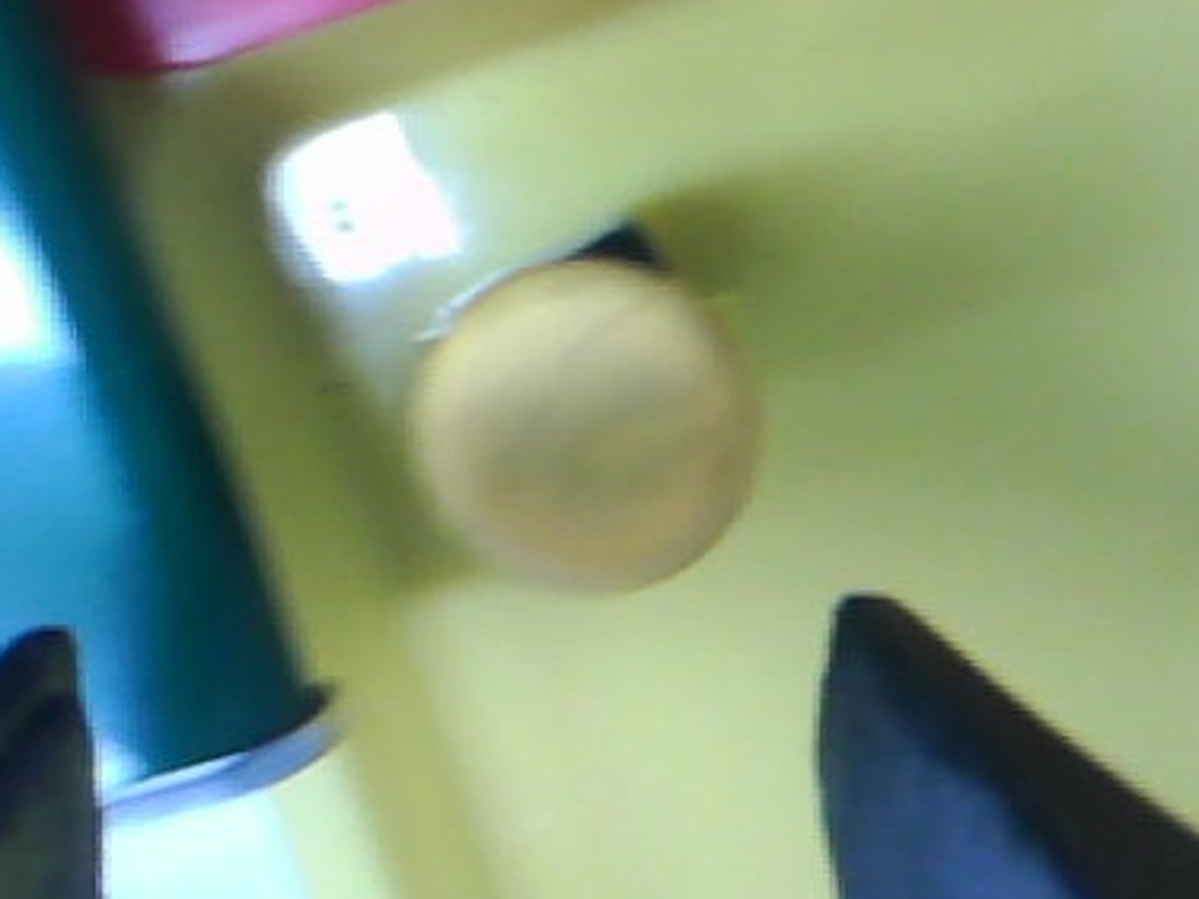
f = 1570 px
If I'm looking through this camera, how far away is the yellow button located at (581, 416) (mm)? 169mm
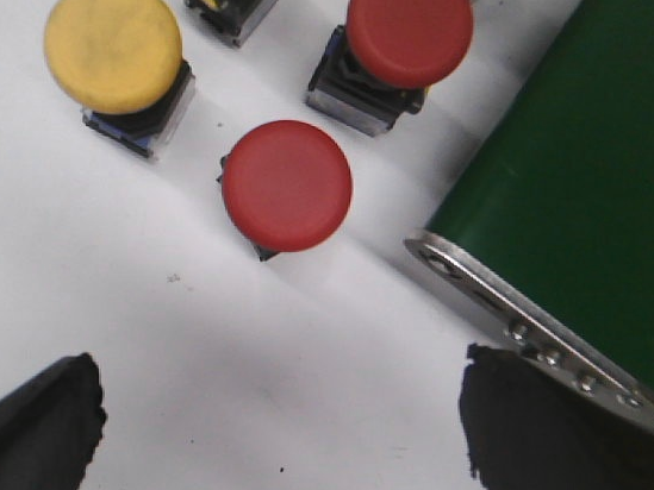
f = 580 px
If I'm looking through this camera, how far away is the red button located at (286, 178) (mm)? 167mm
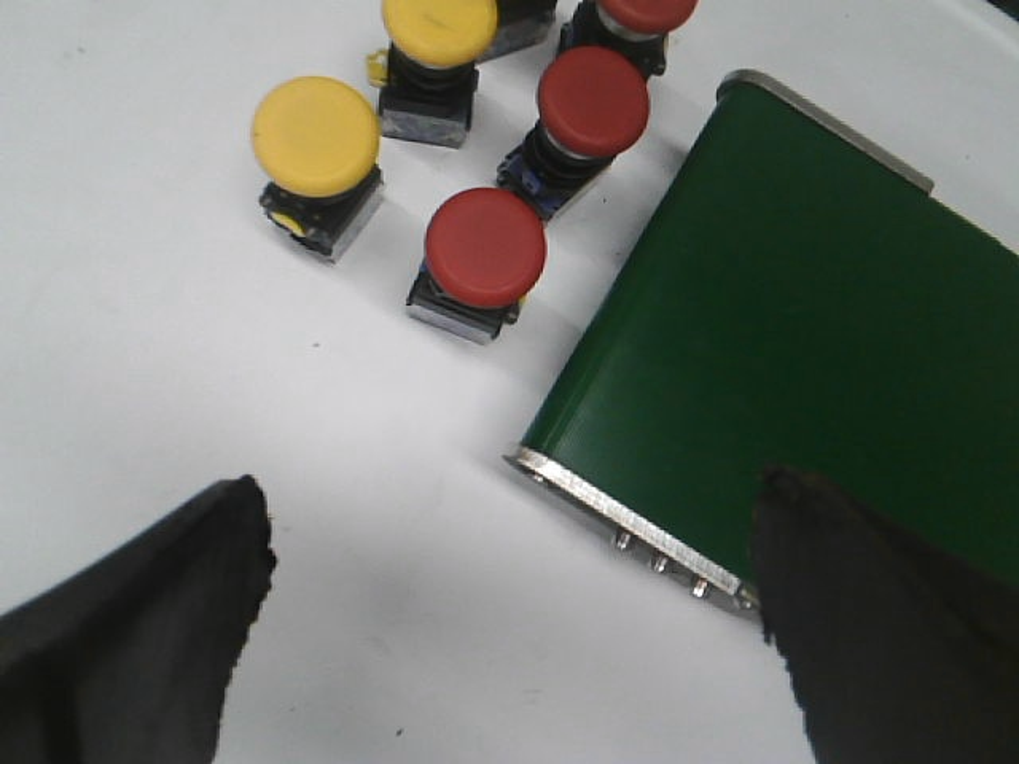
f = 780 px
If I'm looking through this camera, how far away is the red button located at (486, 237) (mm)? 240mm
